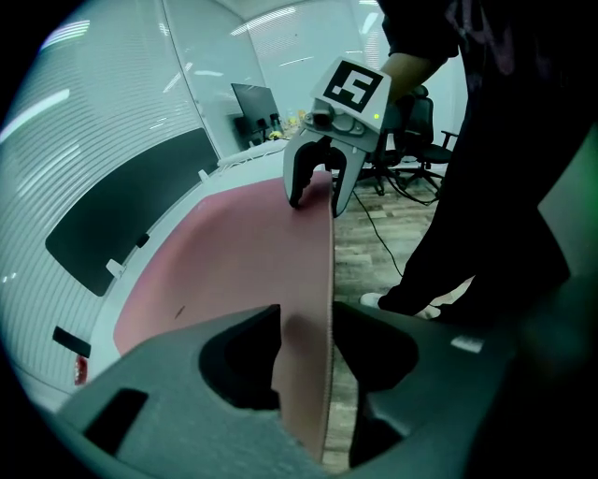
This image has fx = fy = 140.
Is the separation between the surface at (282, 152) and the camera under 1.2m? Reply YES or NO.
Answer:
YES
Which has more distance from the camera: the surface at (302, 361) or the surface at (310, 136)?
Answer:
surface at (310, 136)
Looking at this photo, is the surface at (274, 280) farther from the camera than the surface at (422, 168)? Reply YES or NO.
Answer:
NO
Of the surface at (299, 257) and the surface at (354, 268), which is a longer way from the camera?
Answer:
surface at (354, 268)
